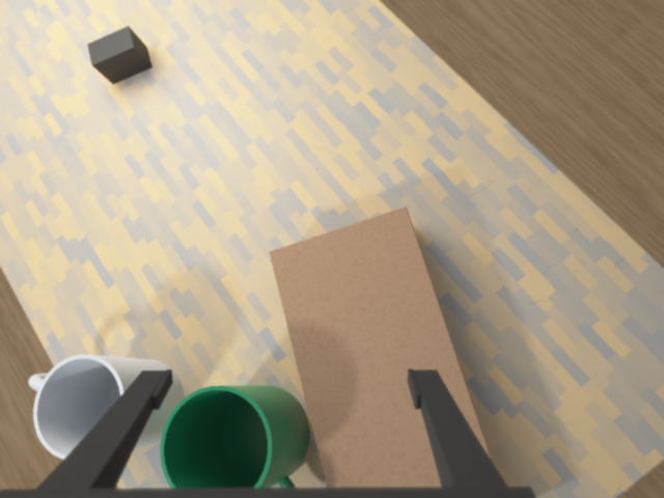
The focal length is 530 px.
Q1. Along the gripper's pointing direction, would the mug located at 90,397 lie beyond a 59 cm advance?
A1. No.

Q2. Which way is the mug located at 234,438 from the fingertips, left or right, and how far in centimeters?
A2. 7 to the left

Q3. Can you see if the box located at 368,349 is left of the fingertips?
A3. No.

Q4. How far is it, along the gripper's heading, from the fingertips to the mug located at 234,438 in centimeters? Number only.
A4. 28

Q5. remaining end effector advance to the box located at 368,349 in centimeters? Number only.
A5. 25

